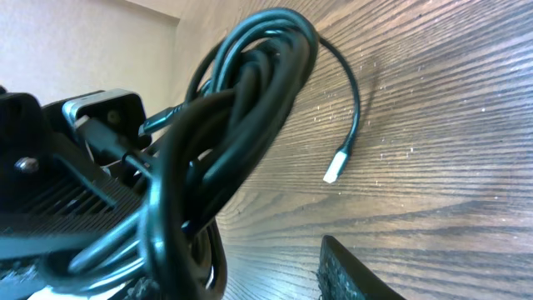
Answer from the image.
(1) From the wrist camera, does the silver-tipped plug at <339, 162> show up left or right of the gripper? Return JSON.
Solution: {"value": "right"}
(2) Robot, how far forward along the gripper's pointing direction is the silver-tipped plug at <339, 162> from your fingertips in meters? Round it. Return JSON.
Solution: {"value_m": 0.12}
